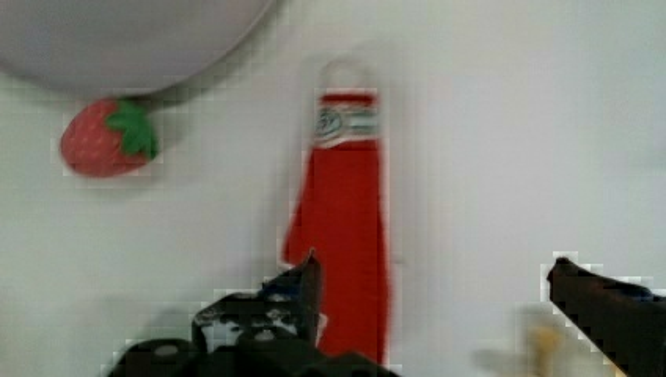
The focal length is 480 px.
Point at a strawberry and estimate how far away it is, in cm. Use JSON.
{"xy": [109, 142], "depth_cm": 26.3}
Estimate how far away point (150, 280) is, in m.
0.277
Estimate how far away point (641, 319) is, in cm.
12.1
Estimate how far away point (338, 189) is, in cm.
26.6
